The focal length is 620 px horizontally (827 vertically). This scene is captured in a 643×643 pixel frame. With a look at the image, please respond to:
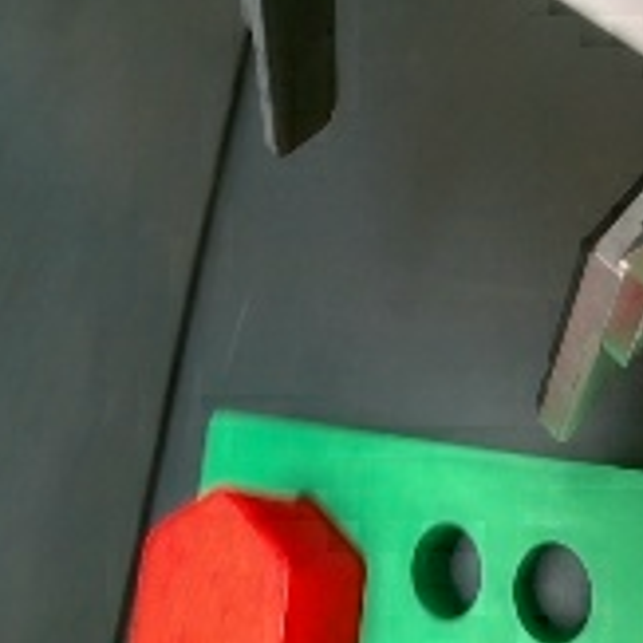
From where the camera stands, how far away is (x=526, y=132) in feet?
0.828

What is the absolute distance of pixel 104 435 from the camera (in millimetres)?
286

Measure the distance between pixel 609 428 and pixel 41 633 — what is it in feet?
0.801

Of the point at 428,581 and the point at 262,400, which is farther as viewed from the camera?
the point at 262,400

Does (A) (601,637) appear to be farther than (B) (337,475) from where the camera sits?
No

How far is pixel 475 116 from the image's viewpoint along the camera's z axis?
10.38 inches

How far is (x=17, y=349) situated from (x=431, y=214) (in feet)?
0.596

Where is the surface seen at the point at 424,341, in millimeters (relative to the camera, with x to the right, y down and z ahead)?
(43, 6, 254)

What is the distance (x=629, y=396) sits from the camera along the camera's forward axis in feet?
0.706

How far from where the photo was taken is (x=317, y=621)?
164mm

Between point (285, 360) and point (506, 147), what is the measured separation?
0.118m

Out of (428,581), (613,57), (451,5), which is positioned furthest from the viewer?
(451,5)

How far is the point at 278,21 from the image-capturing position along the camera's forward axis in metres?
0.153

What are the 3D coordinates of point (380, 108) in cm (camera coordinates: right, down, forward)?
(2.8, -7.3, 28.5)

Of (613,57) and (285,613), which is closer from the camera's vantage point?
(285,613)

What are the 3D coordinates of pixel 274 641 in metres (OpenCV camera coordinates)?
(-0.011, 0.059, 0.149)

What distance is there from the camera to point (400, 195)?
27.2 cm

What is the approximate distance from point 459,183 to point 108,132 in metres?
0.159

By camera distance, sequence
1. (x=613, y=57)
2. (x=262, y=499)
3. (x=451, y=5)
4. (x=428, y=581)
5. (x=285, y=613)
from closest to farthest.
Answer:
(x=285, y=613) → (x=262, y=499) → (x=428, y=581) → (x=613, y=57) → (x=451, y=5)

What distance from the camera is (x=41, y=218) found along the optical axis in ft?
0.917

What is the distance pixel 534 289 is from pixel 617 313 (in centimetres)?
14.1

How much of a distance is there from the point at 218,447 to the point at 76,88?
0.145 m

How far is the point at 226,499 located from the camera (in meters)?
0.163
